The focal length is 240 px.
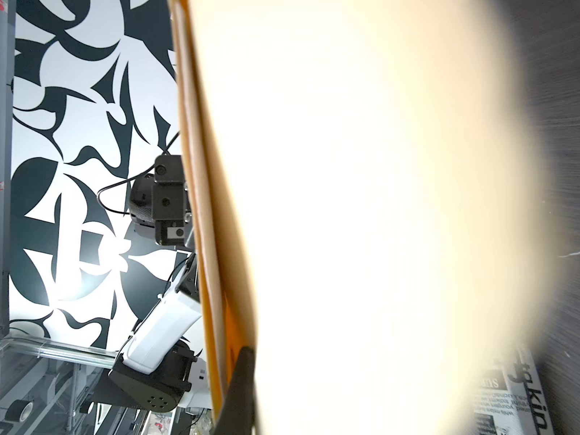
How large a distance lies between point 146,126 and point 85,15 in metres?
0.27

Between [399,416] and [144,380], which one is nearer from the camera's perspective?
[399,416]

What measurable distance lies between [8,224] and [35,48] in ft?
1.47

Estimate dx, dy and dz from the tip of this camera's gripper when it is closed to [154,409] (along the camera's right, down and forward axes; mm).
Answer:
(-210, 242, 275)

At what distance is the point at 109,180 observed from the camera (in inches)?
24.17

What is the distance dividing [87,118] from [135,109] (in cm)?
12.8

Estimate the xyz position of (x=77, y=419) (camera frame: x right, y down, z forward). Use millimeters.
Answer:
(-53, 47, 53)

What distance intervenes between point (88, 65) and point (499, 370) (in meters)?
0.92

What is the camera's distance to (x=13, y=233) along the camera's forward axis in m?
0.60

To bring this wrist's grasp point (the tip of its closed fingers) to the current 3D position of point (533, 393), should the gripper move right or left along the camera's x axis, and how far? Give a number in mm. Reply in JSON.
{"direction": "right", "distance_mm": 229}

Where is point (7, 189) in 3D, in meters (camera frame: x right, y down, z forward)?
(-0.777, -0.072, 0.574)

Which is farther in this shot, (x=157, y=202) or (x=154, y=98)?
(x=154, y=98)

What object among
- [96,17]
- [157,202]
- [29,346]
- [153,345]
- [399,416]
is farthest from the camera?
[29,346]

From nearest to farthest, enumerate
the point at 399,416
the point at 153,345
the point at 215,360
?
the point at 215,360
the point at 399,416
the point at 153,345

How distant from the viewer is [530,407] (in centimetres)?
24.4

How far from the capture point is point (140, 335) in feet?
1.11

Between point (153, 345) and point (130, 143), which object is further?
point (130, 143)

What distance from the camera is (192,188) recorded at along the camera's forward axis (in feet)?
0.27

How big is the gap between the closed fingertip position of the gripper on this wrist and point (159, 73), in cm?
71.4

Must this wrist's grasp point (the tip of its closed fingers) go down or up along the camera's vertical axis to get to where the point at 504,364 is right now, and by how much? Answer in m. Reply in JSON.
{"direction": "down", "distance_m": 0.080}

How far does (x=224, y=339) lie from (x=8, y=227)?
36.52 inches

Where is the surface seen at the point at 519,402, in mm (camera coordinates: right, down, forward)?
(202, 154, 245)

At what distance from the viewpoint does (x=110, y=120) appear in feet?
1.93

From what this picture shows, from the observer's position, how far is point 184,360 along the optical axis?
41.2 centimetres

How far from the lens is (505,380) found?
0.25 metres

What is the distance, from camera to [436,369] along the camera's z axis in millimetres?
249
